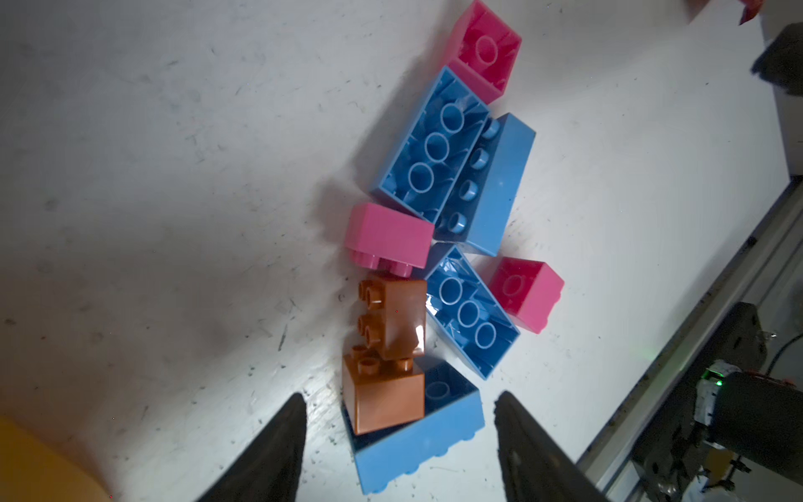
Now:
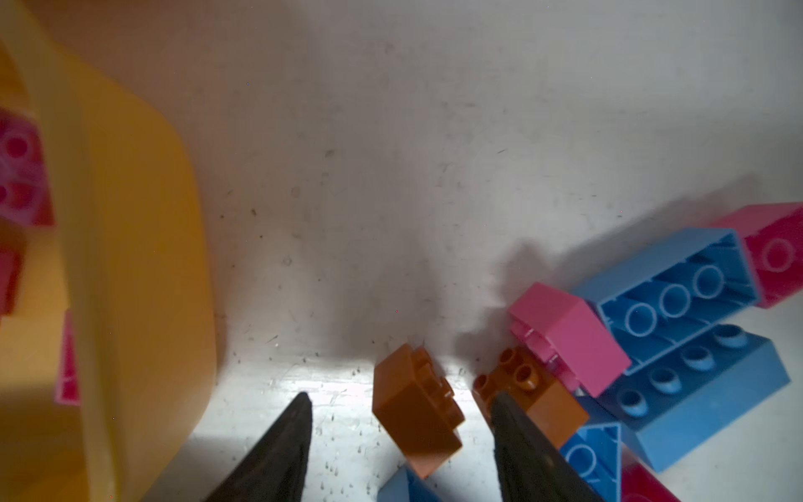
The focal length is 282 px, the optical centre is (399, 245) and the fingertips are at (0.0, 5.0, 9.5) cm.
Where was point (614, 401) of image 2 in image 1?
[449, 233]
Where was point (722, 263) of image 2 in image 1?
[454, 92]
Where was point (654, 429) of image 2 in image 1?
[474, 229]
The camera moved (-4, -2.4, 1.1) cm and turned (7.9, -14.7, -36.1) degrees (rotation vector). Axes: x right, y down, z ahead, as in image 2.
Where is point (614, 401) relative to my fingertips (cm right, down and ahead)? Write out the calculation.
In image 1: (449, 233)
Lens distortion: small
Without the rotation = (449, 233) rotated by (-7.9, 14.7, 36.1) degrees = (510, 329)
Parallax in x = 510 − 614 = -104 px
Pixels from centre = 510 − 399 = 111 px
Depth = (focal length × move right − pixels from centre × move ahead) ÷ parallax = (282 × (-4) − 111 × 1.1) ÷ (-104) = (-1128 − 122.1) ÷ (-104) = -1250.1 ÷ (-104) = 12.0 cm
Right of the camera ≈ 9.2 cm
Down from the camera ≈ 6.3 cm
Offset = (right, down, depth) − fingertips = (9.2, 6.3, 12.0) − (0.0, 5.0, 9.5) = (9.2, 1.3, 2.5) cm
Is that point where the fingertips would close? no
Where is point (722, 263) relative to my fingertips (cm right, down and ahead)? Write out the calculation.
In image 1: (454, 92)
Lens distortion: small, but non-square pixels can throw off triangulation
Estimated depth ≈ 11.9 cm
Right of the camera = (x − centre x) × depth ÷ focal length = (722 − 399) × 11.9 ÷ 282 = 13.6 cm
Down from the camera = (y − centre y) × depth ÷ focal length = (263 − 245) × 11.9 ÷ 282 = 0.8 cm
Offset = (right, down, depth) − fingertips = (13.6, 0.8, 11.9) − (0.0, 5.0, 9.5) = (13.6, -4.2, 2.4) cm
Is that point where the fingertips would close? no
